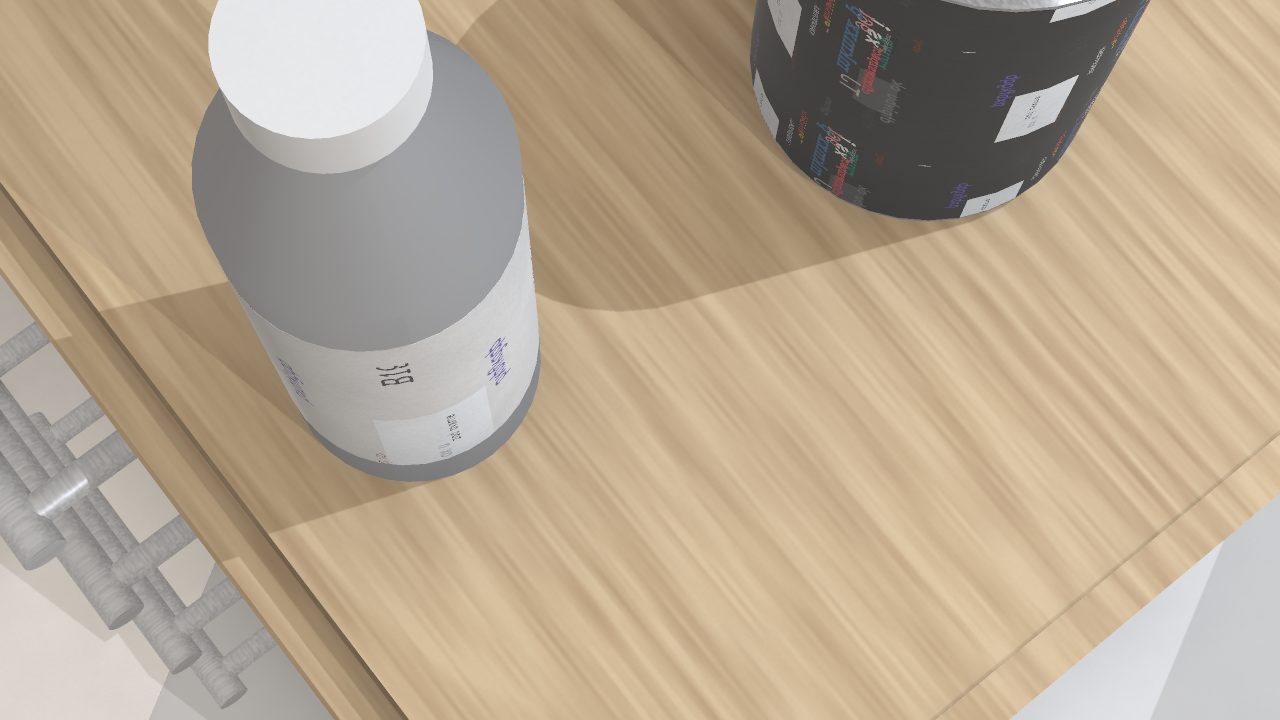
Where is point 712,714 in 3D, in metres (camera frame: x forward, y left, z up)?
(0.423, -0.015, -0.071)

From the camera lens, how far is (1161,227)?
17.88 inches

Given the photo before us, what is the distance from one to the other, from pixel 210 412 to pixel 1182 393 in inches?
8.00

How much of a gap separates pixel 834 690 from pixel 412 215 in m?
0.157

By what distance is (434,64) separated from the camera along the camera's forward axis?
316mm

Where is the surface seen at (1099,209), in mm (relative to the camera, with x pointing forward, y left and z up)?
(455, -99, 32)

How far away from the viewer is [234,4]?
29.4 cm

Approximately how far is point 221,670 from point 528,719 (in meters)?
0.320

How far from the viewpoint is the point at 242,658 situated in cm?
72.0

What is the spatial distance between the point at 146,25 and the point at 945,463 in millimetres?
198

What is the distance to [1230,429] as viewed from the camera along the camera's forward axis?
0.442 m

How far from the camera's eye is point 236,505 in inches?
17.53

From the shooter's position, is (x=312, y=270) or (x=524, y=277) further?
(x=524, y=277)

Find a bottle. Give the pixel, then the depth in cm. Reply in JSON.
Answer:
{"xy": [372, 228], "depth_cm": 31.5}

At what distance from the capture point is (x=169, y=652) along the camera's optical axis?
2.082ft

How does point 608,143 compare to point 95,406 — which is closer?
point 608,143

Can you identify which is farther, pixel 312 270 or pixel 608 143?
pixel 608 143

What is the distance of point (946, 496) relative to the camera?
1.433ft
